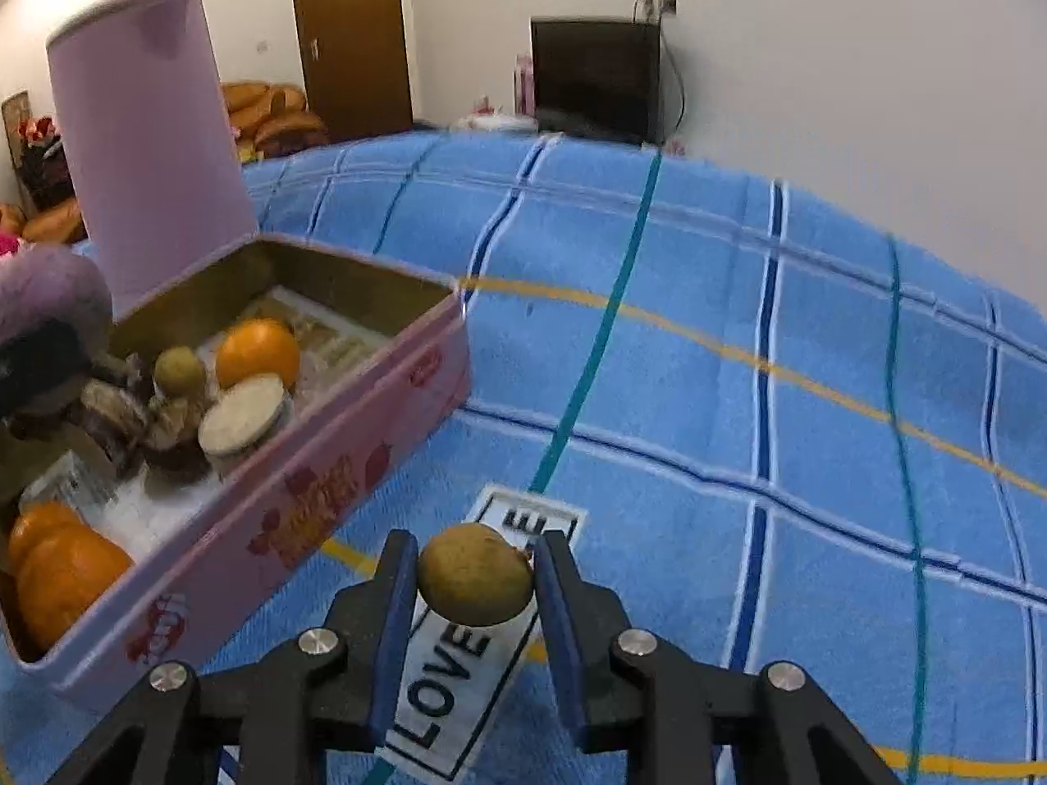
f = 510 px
<question>How long would a straight line from the olive-brown fruit located at 477,572 to the worktop cloth located at 835,358 be? [cm] Number only.</question>
<answer>20.9</answer>
<question>I'd like to know the width of the olive-brown fruit located at 477,572. [cm] Number only.</question>
<answer>2.8</answer>
<question>Where along the depth axis is the tin located at 303,499, counting from the camera? [cm] Number only.</question>
<answer>14.4</answer>
<question>Depth-wise, the worktop cloth located at 835,358 or the olive-brown fruit located at 477,572: which comes first?</question>
<answer>olive-brown fruit</answer>
